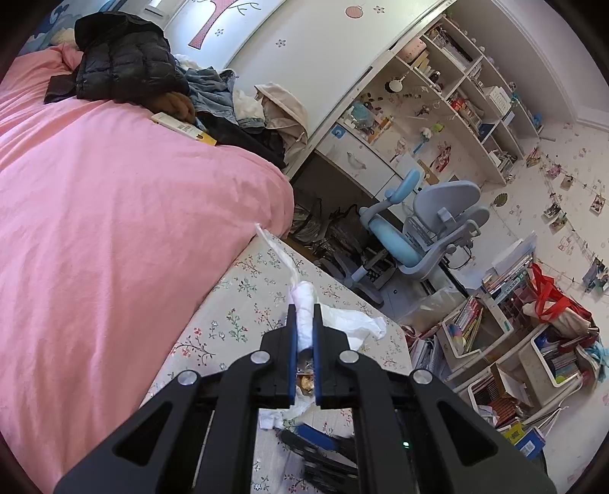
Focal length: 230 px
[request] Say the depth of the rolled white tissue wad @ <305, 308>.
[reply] 12.1 centimeters.
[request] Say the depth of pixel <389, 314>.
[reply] It's 120.7 centimeters away.
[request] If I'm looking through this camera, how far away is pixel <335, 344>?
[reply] It's 8.5 centimeters away.
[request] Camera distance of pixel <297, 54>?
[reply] Looks like 83.6 centimeters.
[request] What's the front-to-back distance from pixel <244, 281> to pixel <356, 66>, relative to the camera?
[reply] The gap is 46.3 centimeters.
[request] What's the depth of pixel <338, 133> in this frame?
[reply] I'd estimate 106.2 centimeters.
